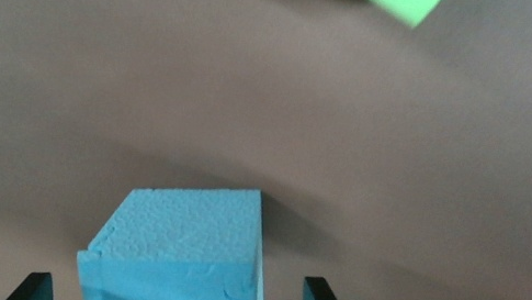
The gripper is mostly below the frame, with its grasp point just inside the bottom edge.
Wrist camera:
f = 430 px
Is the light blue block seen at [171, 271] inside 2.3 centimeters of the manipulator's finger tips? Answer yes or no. No
